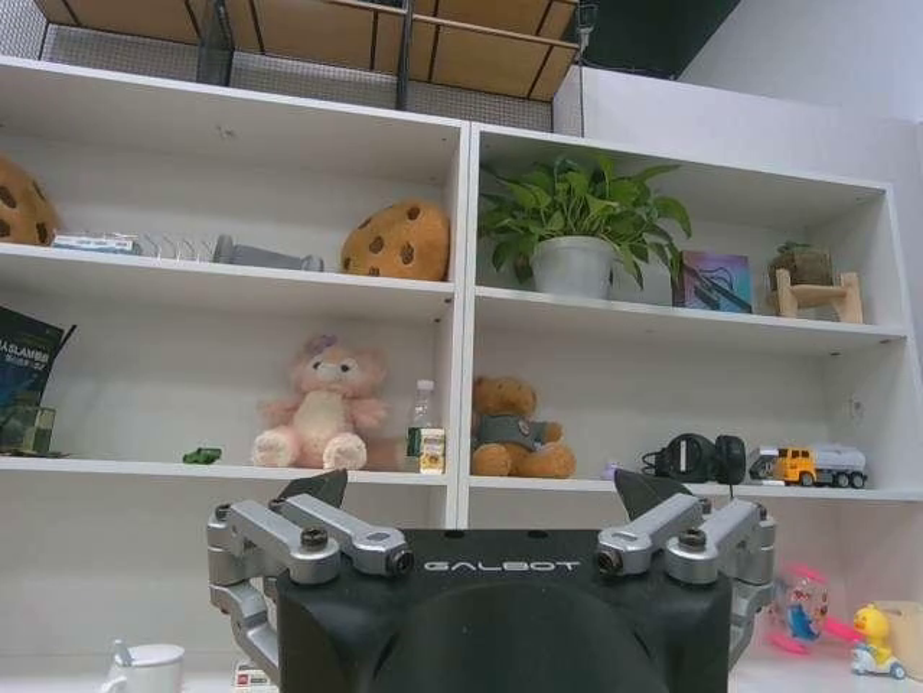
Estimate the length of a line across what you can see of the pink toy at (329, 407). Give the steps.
Real size ≈ 19.3 cm
Edge pixels: (287, 399), (383, 419)
Size in the image = √((383 - 287)² + (419 - 399)²) = 98 px
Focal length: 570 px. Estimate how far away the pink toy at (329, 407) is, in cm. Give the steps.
Depth = focal length × real size / size in the image = 570 × 19.3 / 98 = 112.3 cm
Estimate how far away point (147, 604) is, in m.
1.05
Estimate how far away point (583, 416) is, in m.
1.29
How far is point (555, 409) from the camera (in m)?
1.28
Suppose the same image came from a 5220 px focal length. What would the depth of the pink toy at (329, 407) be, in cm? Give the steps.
Depth = focal length × real size / size in the image = 5220 × 19.3 / 98 = 1028.0 cm
